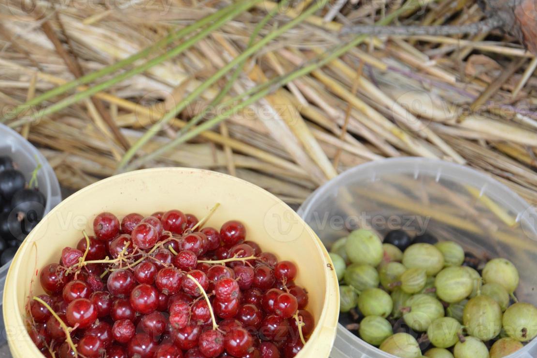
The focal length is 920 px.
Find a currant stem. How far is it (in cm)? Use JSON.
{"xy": [206, 301], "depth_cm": 31.8}
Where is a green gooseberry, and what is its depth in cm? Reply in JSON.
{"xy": [424, 258], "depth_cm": 40.4}
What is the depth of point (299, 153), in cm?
47.5
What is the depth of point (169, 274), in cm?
32.8
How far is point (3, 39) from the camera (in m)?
0.499
